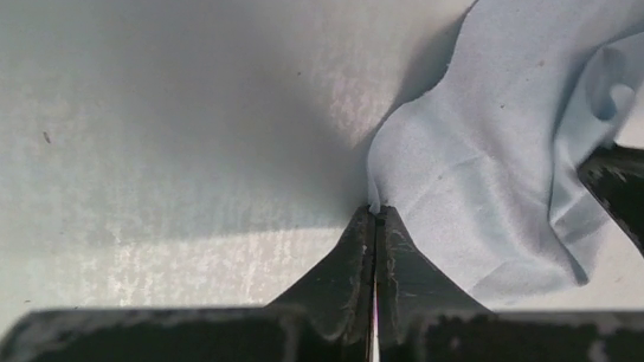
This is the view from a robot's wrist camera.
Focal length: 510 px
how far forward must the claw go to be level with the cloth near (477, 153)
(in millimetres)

17 millimetres in the pointing direction.

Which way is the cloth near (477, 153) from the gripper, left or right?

From what I can see, right.

